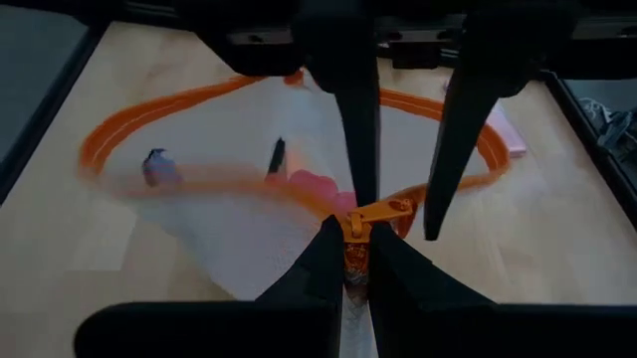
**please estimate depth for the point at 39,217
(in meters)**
About 0.296m from the camera.

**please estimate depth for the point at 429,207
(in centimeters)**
It's about 11.8cm away.

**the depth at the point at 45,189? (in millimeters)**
Depth: 312mm.

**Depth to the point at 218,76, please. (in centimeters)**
Its depth is about 43.9cm.

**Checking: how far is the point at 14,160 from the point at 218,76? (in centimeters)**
23.9cm or so.

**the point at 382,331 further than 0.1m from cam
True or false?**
false

